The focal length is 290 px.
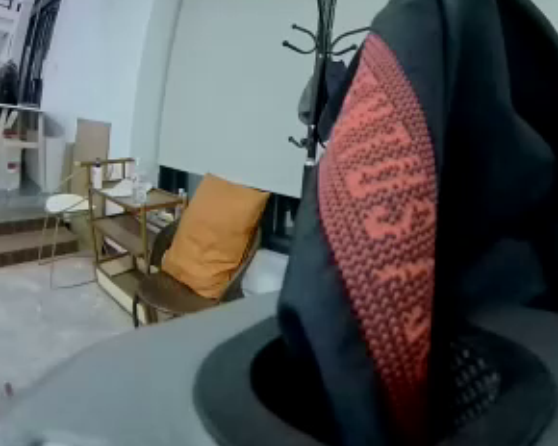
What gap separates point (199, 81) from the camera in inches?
68.77

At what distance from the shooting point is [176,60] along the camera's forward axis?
1.85 meters

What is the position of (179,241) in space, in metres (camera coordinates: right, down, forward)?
(-0.460, 0.094, 1.422)

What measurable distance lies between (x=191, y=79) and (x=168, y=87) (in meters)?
0.25

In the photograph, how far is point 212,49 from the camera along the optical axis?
164.3 cm

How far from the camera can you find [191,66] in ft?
5.81

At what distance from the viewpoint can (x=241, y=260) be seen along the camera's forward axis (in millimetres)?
1355

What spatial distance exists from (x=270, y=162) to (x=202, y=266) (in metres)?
0.61

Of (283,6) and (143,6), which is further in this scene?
(143,6)

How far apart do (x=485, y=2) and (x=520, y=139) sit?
0.167 feet

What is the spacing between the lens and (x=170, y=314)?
115.0 cm

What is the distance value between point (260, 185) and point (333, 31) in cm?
89.1

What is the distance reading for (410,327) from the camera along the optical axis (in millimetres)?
73

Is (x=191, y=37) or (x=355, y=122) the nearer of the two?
(x=355, y=122)

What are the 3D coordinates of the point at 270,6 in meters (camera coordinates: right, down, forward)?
(-0.115, -1.186, 1.358)

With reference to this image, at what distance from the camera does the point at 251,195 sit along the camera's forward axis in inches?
53.81

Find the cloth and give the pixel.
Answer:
(443, 191)
